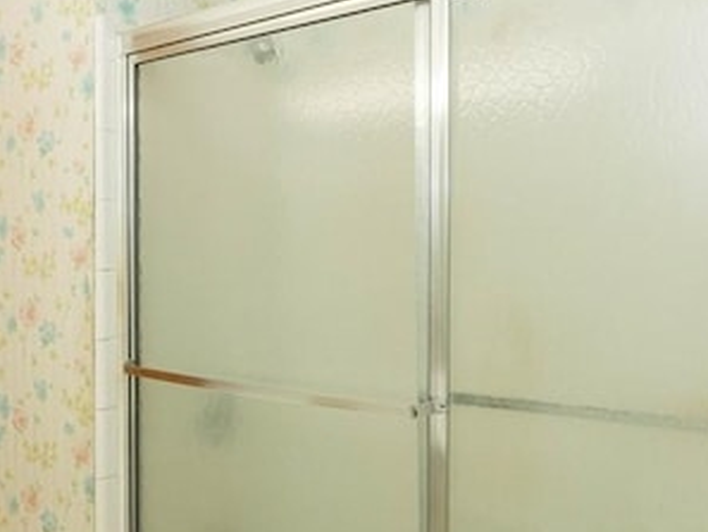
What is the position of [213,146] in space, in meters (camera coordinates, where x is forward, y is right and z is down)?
(1.45, -0.30, -0.25)

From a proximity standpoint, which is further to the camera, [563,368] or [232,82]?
[232,82]

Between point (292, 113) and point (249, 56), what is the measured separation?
0.55 ft

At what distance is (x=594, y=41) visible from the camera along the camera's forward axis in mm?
1111

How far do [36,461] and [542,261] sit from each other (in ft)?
3.98

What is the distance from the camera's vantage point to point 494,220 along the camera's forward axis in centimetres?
118

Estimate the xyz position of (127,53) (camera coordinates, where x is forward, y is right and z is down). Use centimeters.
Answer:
(151, -51, -48)

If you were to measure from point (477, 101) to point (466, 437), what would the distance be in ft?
1.84

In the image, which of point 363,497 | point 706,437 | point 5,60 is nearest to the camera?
point 706,437

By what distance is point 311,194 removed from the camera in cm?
135

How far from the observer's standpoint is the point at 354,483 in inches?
52.2

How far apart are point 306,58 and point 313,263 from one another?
1.31 ft

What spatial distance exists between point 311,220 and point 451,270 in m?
0.29

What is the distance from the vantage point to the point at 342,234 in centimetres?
132

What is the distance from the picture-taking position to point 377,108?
1274 mm

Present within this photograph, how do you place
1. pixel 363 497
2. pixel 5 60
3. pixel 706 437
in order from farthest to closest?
pixel 5 60
pixel 363 497
pixel 706 437

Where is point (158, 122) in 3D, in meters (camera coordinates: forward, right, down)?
(1.51, -0.44, -0.32)

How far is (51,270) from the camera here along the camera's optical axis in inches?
60.3

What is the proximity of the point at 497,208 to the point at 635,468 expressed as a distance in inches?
17.3

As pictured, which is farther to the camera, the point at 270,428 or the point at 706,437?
the point at 270,428

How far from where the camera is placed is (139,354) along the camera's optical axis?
1542 millimetres

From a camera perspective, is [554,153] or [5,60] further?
[5,60]

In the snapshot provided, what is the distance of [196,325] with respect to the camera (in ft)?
4.89
